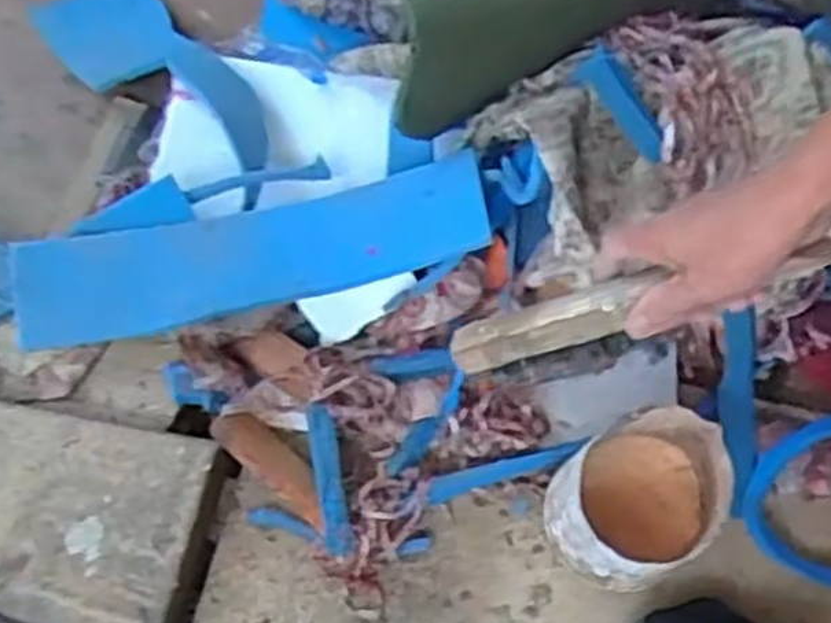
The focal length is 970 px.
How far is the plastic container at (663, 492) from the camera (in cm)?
99.0
